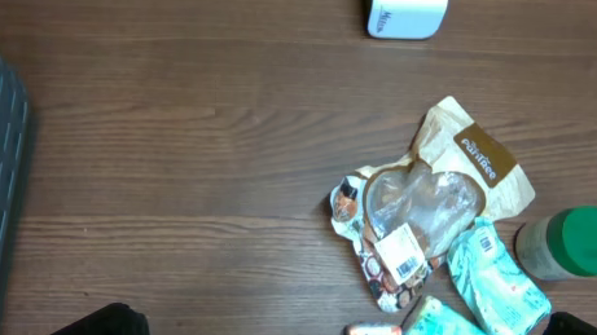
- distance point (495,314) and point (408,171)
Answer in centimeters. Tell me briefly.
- Between point (495,314) and point (408,171), the distance is 16.7 cm.
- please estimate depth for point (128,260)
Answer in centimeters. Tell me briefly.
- The range from the camera to point (128,260) is 42.2 cm.
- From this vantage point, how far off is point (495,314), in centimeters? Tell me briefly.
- The range from the camera to point (495,314) is 39.2 cm.
